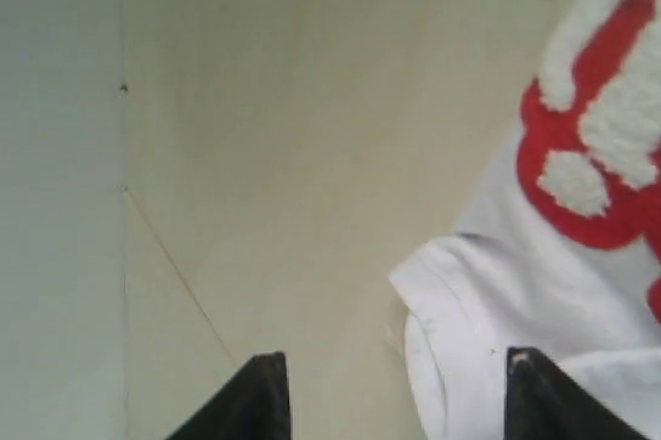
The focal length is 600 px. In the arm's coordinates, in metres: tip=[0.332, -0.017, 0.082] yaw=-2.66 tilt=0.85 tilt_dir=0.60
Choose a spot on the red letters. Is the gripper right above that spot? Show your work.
Red letters: at (656, 130)
Where the gripper would land: (602, 270)
Offset right in the image ≈ 0.013 m
Offset up in the image ≈ 0.044 m
Image right, in the arm's axes = (cos(yaw), sin(yaw)) = (cos(-2.66), sin(-2.66)) = (-0.886, -0.463)
Image up, in the arm's axes = (-sin(yaw), cos(yaw)) = (0.463, -0.886)
Move = offset right * image right + offset up * image up = 0.013 * (-0.886, -0.463) + 0.044 * (0.463, -0.886) = (0.009, -0.045) m
Goal = tip + move = (0.332, -0.017) + (0.009, -0.045) = (0.341, -0.062) m
Length of the move = sqrt(0.009^2 + (-0.045)^2) = 0.046 m
Lined up (within 0.02 m)? 0.046 >= 0.02, so no
